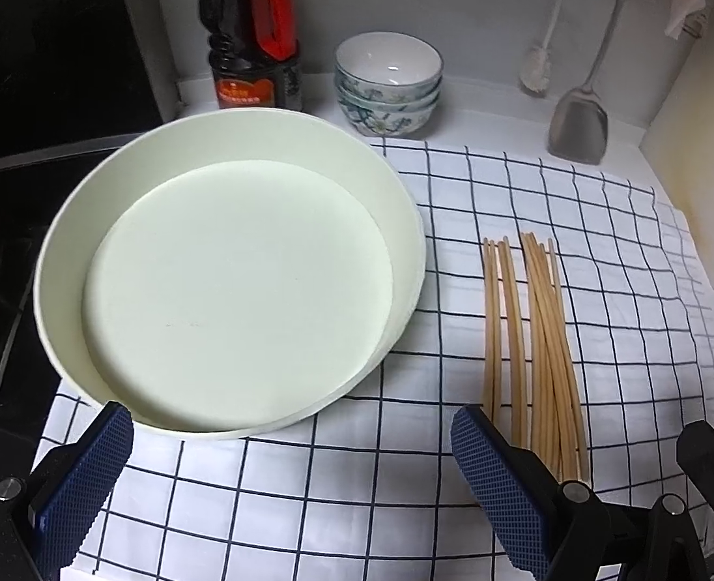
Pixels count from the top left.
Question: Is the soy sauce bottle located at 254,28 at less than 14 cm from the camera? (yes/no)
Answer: No.

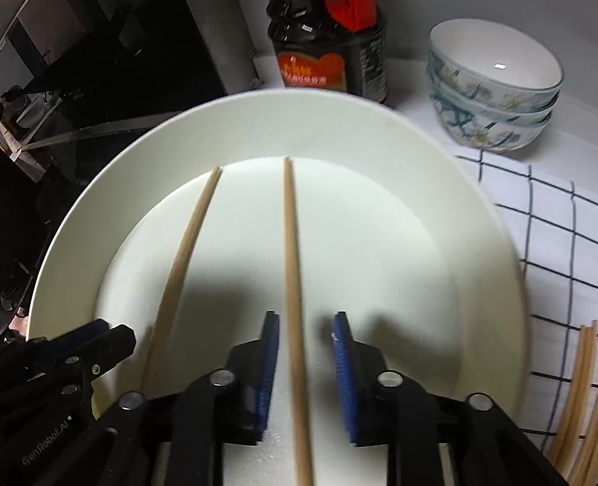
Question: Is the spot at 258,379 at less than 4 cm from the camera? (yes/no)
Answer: No.

